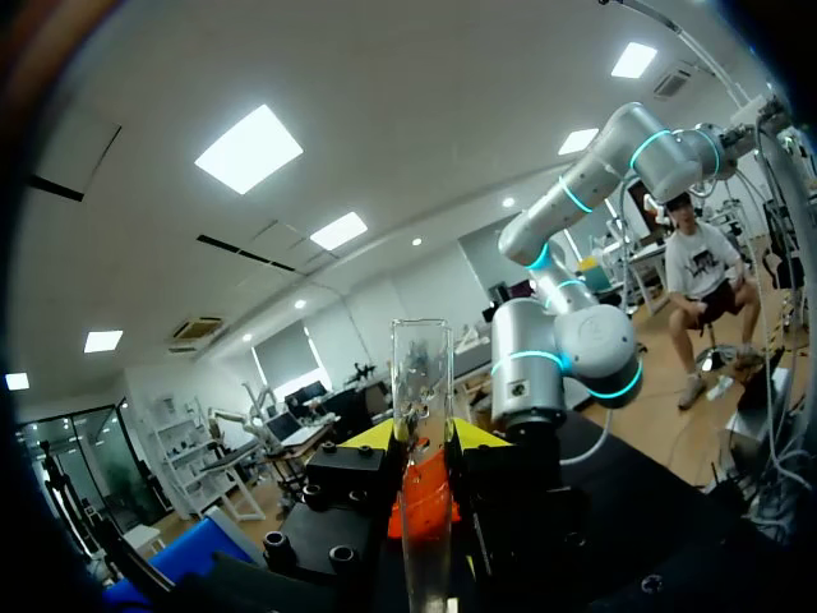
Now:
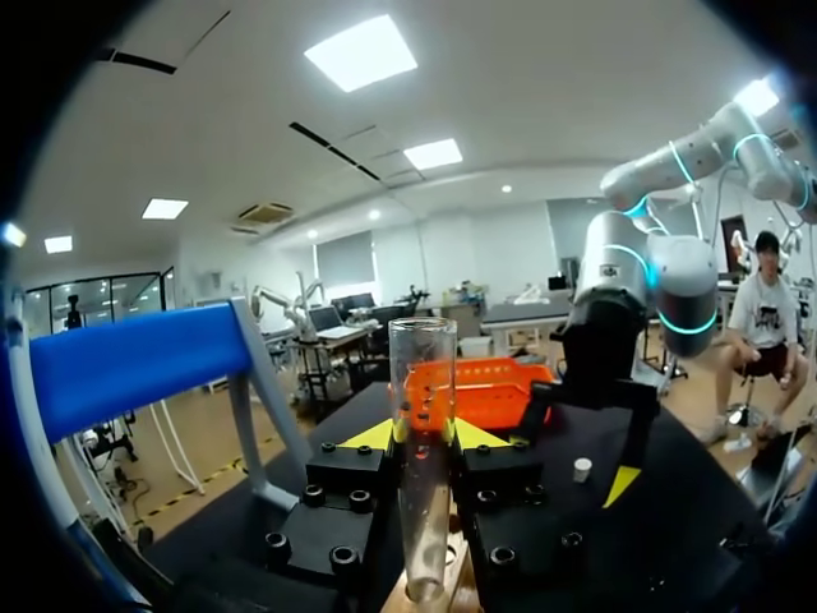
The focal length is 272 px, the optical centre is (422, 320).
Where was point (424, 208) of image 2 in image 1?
[345, 284]
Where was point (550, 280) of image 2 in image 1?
[485, 313]
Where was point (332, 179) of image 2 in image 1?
[251, 282]
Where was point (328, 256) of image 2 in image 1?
[268, 354]
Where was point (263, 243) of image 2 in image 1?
[203, 357]
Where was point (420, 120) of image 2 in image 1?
[318, 203]
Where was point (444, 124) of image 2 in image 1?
[343, 199]
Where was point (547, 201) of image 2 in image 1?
[459, 239]
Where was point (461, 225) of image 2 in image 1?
[385, 289]
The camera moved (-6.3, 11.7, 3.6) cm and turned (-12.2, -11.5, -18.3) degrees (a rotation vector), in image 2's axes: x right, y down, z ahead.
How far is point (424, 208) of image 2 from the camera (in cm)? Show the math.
Match in image 1: (345, 284)
Lens distortion: small
Corrected for the turn = (345, 284) rotated by (12.2, 11.5, 18.3) degrees = (423, 211)
Parallax in y = 211 - 208 = 3 px, too small to triangulate
Estimated depth ≈ 468.0 cm
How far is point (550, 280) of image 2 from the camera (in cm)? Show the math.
Match in image 1: (485, 313)
Lens distortion: too large to triangulate
Estimated depth ≈ 451.4 cm
